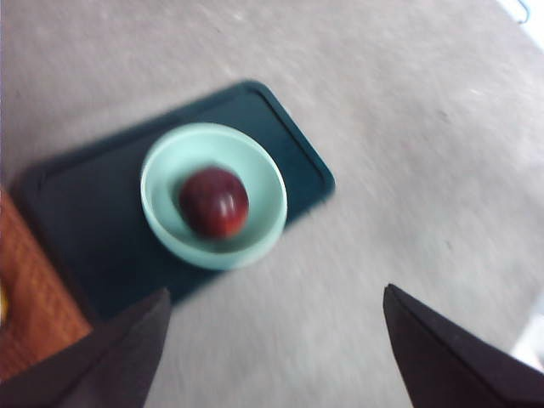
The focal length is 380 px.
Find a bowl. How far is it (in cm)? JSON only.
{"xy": [259, 162], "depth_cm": 35.9}
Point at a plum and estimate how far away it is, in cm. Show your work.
Position in the image: (213, 203)
Opposite edges: (204, 169), (225, 238)
Span in pixels = √((225 - 204)² + (238 - 169)²) = 72 px
True span ≈ 6.3 cm
Distance from the camera = focal length × true span / span in pixels = 380 × 6.3 / 72 = 33.2 cm
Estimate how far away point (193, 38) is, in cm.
44.9
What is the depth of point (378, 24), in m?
0.585
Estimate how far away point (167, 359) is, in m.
0.315
